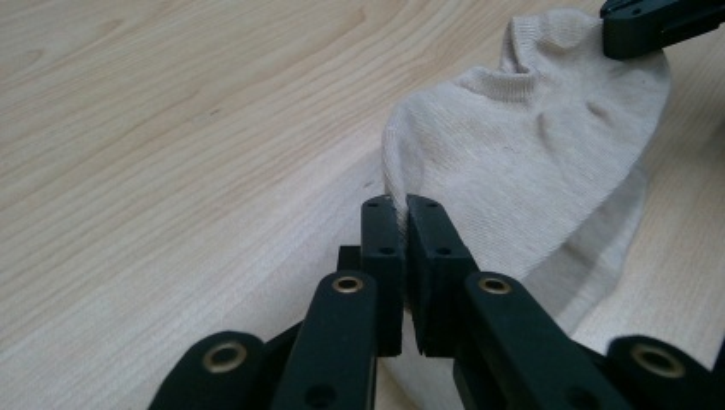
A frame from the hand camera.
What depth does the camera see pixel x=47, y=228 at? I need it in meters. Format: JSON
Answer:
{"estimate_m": 0.162}
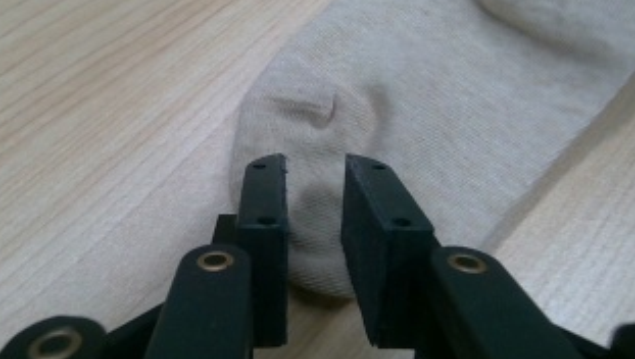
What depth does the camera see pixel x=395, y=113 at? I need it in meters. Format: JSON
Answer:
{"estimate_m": 0.113}
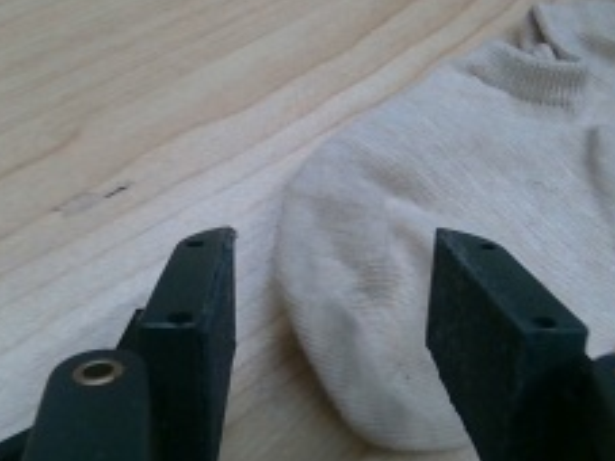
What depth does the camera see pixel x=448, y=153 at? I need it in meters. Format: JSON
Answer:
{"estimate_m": 0.157}
